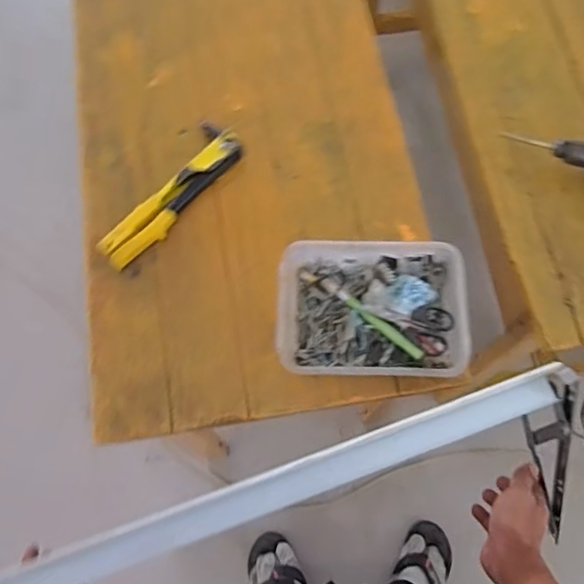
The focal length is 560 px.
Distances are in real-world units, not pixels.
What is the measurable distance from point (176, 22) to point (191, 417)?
615 mm

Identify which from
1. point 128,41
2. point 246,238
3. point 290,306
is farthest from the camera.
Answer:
point 128,41

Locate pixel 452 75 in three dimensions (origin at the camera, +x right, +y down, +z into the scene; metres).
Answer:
(0.247, -0.333, 0.862)

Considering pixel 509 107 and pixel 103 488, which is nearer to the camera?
pixel 509 107

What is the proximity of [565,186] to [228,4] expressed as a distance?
589 millimetres

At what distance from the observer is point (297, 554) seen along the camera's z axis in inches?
51.43

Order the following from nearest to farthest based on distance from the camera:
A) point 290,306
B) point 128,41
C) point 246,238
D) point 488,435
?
point 290,306
point 246,238
point 128,41
point 488,435

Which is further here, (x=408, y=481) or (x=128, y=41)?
(x=408, y=481)

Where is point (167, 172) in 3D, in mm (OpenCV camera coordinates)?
(-182, -175, 822)

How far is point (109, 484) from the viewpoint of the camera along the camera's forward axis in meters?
1.405

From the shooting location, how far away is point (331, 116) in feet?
2.759

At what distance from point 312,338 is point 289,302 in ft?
0.186

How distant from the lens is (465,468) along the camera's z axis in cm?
132.6

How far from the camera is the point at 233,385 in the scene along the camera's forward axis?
713 mm

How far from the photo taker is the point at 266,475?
0.535 metres

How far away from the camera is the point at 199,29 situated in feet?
2.909

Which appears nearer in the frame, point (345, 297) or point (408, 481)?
point (345, 297)

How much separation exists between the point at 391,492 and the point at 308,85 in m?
0.951

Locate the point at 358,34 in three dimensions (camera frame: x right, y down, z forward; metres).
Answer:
(0.105, -0.408, 0.888)

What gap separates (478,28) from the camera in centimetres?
87.0

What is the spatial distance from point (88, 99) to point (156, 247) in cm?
27.5

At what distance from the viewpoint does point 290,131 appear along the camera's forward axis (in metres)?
0.832

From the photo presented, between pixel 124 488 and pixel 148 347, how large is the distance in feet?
2.627
